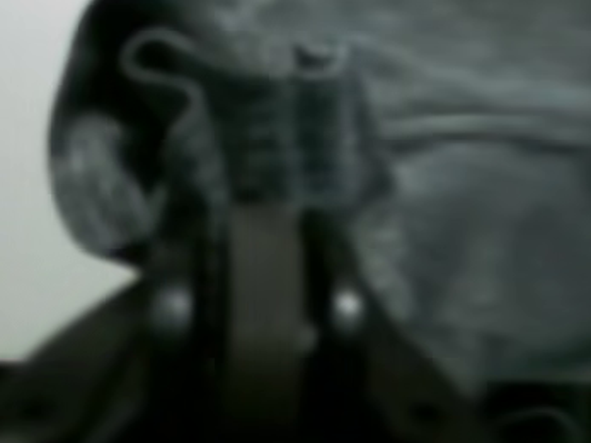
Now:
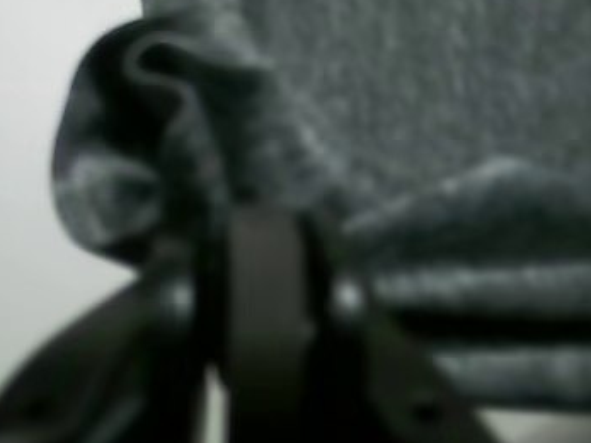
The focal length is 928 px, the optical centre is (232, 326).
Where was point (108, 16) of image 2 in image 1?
out of view
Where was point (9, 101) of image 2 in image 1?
out of view
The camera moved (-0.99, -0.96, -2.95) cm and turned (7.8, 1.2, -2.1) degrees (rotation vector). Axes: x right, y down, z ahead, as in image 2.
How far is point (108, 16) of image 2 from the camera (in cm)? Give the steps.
In image 1: out of view, so can't triangulate
Estimated depth ≈ 26.3 cm
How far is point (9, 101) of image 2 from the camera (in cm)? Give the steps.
In image 1: out of view, so can't triangulate
Estimated depth ≈ 25.7 cm
